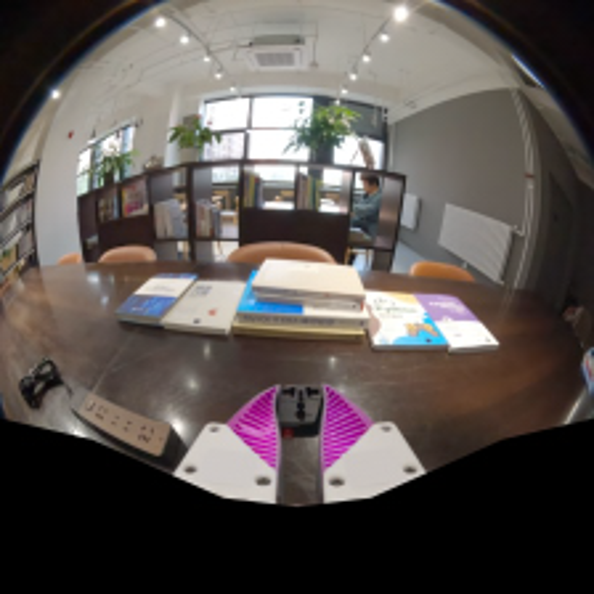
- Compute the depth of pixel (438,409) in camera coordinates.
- 1.0 ft.
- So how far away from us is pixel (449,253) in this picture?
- 10.3 ft.
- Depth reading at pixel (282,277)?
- 1.7 ft.
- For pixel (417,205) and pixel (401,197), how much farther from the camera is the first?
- 8.1 ft.
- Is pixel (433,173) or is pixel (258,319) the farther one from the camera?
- Pixel (433,173).
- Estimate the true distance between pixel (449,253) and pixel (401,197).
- 7.7 ft.
